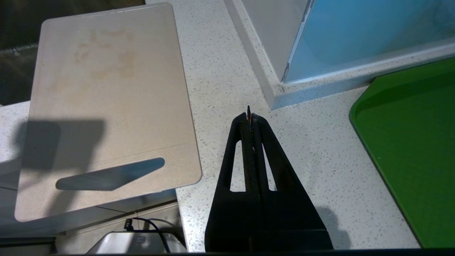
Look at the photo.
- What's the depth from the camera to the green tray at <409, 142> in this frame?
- 34.2 cm.
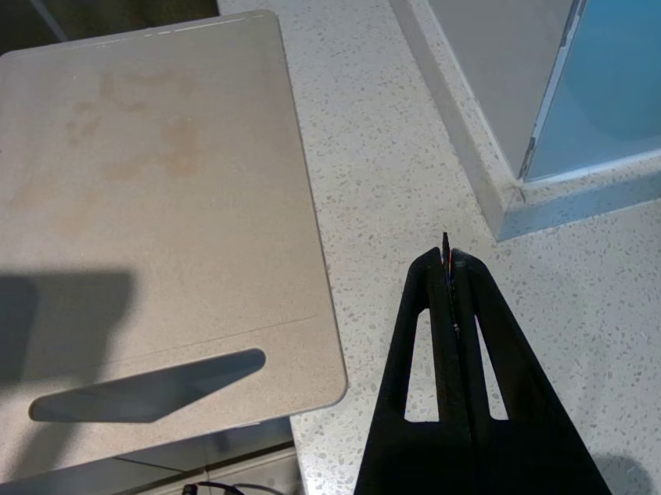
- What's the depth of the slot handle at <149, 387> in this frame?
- 31.5 cm.
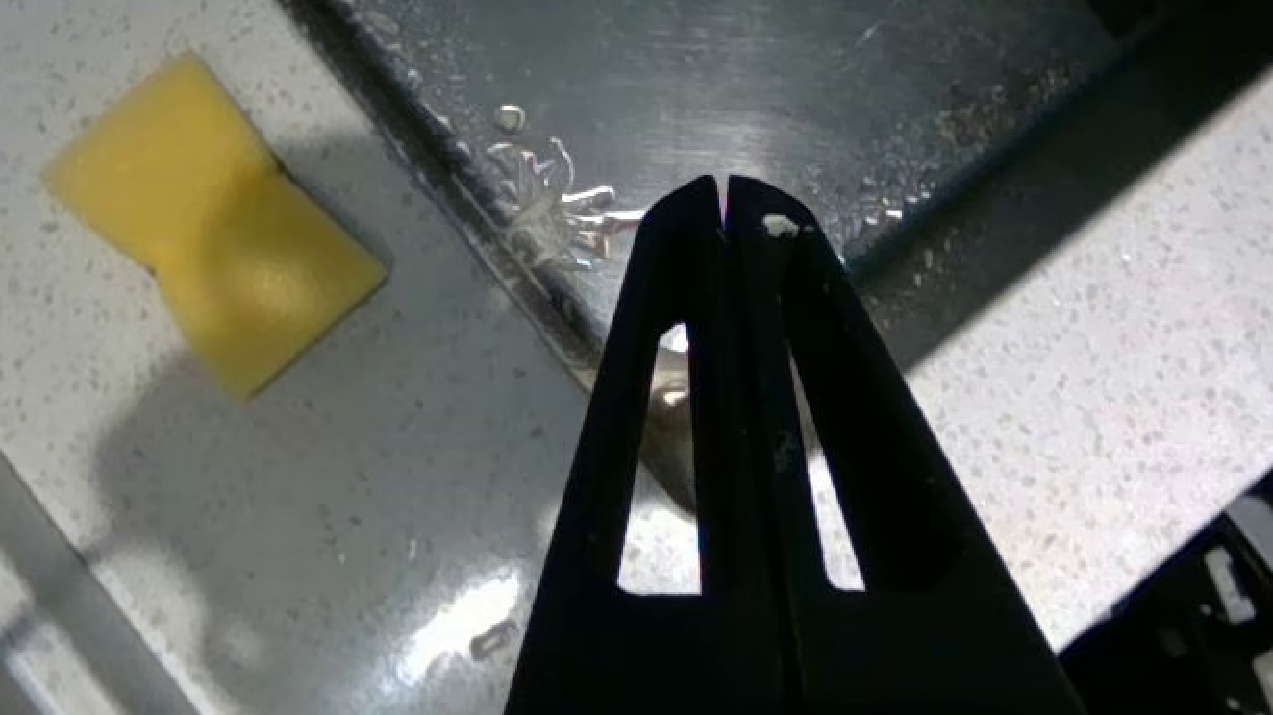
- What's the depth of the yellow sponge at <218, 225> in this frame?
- 38.1 cm.
